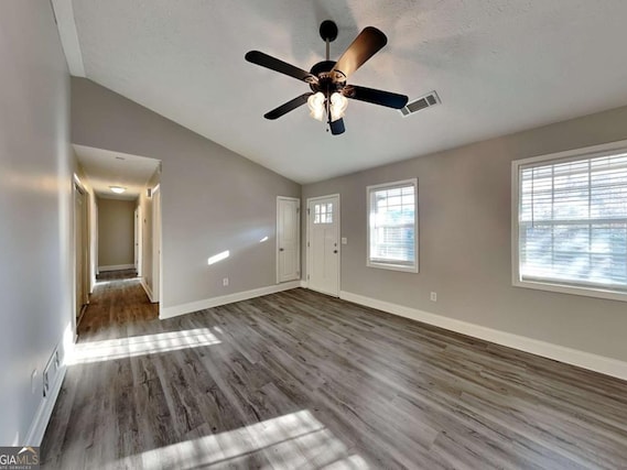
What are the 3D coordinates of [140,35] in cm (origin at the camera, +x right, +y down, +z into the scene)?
(-159, -184, 233)

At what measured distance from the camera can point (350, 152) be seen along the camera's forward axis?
12.2 feet

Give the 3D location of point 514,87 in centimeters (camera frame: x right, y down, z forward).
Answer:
(178, -131, 211)

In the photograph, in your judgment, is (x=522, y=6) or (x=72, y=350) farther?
(x=72, y=350)

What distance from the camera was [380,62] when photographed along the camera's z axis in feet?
6.91

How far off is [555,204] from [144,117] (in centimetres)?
522

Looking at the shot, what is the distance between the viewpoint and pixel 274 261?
5.14m

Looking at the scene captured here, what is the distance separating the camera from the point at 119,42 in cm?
246

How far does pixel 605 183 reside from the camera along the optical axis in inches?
86.5

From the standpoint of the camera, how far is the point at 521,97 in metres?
2.19

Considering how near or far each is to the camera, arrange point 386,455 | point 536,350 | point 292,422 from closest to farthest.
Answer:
point 386,455, point 292,422, point 536,350

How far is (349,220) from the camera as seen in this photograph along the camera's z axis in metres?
4.53

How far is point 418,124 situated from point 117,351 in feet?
14.0

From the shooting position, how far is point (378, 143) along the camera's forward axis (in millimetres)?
3351

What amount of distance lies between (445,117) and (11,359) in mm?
3755

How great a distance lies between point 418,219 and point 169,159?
12.6 ft

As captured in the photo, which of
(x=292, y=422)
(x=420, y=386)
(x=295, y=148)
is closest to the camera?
(x=292, y=422)

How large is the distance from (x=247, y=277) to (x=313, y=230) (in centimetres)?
167

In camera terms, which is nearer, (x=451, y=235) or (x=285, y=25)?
(x=285, y=25)

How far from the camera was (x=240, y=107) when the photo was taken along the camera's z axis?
10.2 feet

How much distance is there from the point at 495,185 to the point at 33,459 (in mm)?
4304

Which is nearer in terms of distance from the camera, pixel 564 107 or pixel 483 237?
pixel 564 107

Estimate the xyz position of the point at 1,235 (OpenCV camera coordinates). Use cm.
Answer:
(-148, 0, 122)
